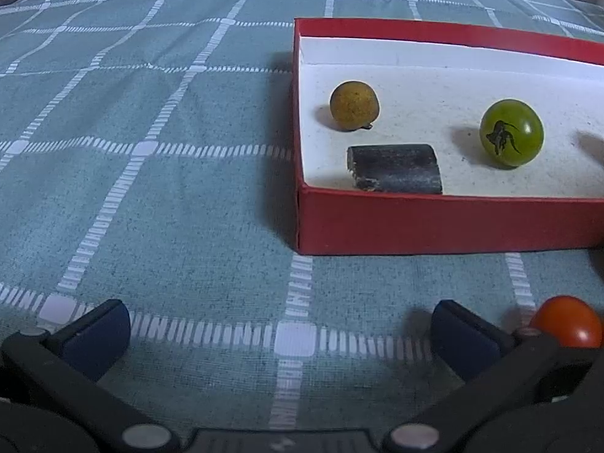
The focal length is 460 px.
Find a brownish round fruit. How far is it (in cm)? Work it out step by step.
Pixel: (354, 103)
Opposite edges: (351, 81), (357, 129)
Apparent span = √((357 - 351)² + (129 - 81)²) = 48 px
Physical span ≈ 2.5 cm
Depth = focal length × physical span / apparent span = 460 × 2.5 / 48 = 24.0 cm
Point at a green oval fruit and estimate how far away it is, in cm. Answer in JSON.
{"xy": [510, 131], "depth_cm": 19.9}
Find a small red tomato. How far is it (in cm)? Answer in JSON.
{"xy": [569, 319], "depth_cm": 12.4}
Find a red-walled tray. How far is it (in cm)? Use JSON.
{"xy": [435, 75], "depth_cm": 29.6}
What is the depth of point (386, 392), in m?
0.13
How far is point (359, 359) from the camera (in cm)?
13.9
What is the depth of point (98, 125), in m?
0.25
